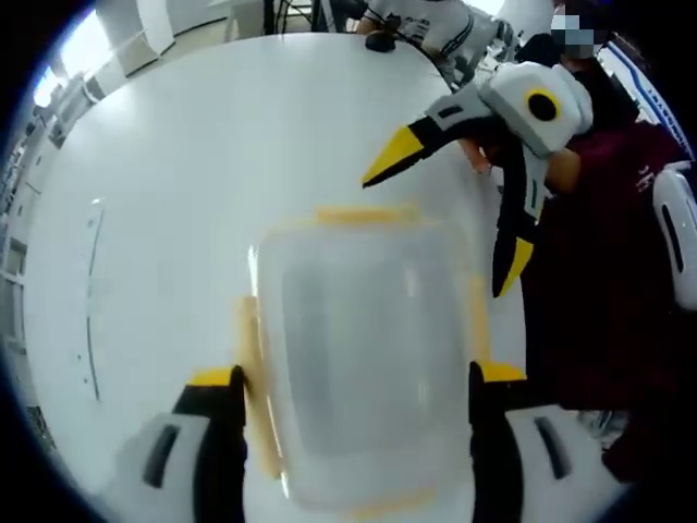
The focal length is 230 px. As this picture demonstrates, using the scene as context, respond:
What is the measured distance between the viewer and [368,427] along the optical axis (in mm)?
171

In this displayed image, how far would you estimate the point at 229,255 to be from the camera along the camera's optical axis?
19.2cm

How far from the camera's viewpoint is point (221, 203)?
0.20 meters

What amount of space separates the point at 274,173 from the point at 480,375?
0.793ft

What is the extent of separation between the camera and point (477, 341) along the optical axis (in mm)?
206

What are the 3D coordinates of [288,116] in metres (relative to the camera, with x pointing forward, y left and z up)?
(0.242, 0.083, 0.183)

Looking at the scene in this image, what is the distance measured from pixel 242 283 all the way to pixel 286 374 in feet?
0.29

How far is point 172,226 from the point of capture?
0.19 metres

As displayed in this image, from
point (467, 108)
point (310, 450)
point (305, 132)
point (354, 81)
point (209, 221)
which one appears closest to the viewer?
point (467, 108)

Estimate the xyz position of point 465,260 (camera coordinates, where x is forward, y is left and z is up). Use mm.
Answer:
(226, -121, -1)

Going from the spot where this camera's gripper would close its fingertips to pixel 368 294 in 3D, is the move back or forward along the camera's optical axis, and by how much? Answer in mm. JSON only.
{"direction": "forward", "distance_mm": 78}

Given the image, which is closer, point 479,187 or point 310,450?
point 310,450

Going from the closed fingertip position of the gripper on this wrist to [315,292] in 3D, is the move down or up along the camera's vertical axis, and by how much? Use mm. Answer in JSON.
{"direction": "up", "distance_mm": 23}

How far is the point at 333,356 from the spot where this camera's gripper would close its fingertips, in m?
0.07

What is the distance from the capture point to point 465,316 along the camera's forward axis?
0.690ft

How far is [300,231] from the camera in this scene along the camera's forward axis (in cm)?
20.8

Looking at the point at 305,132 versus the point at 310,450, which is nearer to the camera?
the point at 310,450

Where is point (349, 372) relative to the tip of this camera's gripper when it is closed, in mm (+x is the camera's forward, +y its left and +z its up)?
(59, 1, -47)

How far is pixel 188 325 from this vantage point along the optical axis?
0.17 m

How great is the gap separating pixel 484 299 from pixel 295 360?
7.89 inches

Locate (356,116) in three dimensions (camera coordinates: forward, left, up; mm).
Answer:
(256, -5, 187)

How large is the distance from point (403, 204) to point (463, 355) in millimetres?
169

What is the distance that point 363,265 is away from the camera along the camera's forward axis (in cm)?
20.8

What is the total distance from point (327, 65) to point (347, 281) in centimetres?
36.3

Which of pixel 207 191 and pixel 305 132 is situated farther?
pixel 305 132

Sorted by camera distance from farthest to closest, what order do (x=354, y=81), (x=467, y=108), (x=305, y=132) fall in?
(x=354, y=81)
(x=305, y=132)
(x=467, y=108)

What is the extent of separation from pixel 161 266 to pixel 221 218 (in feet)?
0.28
